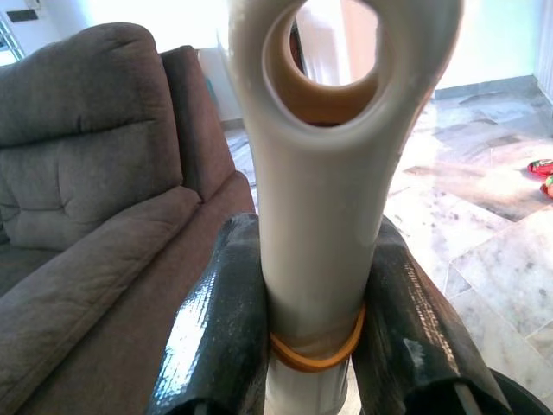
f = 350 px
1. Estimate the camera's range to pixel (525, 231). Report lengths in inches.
46.5 in.
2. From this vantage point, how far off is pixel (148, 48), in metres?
0.838 m.
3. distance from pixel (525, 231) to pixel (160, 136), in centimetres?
119.2 cm.
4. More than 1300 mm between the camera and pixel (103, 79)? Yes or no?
No.
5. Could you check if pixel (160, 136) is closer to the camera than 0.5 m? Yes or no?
No.
